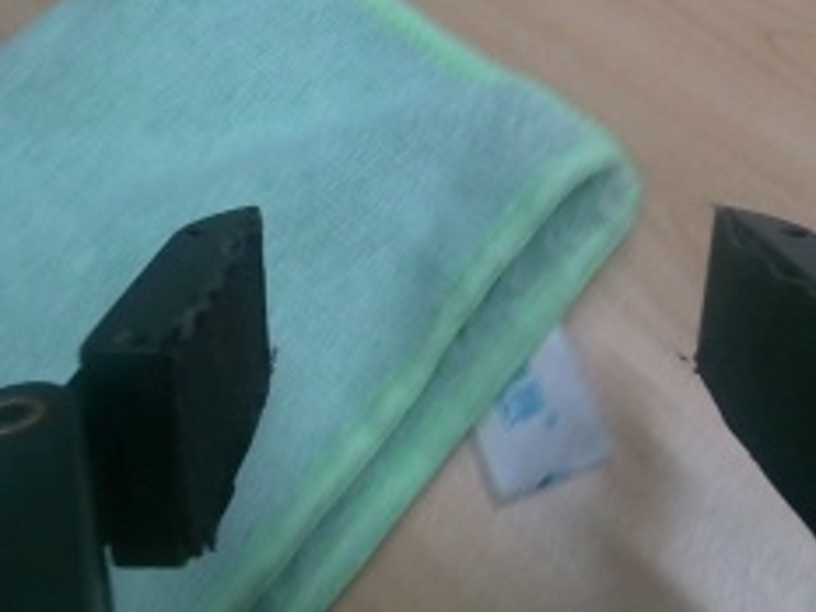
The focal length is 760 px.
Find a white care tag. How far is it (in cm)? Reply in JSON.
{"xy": [541, 431], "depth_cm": 12.9}
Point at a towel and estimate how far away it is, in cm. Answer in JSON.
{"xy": [232, 82], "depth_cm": 15.5}
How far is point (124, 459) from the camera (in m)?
0.066
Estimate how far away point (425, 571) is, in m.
0.120
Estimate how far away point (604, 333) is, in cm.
13.6
